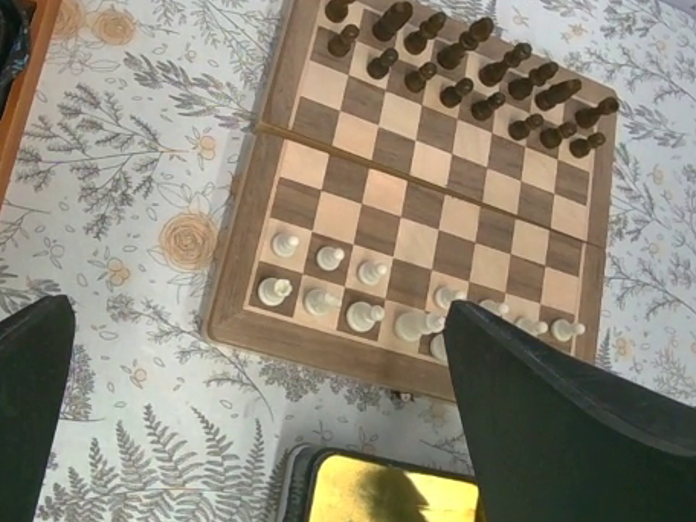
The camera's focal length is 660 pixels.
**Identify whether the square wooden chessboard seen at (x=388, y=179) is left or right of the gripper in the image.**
Right.

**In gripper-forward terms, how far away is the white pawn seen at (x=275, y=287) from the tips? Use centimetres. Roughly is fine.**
15 centimetres.

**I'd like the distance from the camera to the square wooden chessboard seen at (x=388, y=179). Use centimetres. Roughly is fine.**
47 centimetres.

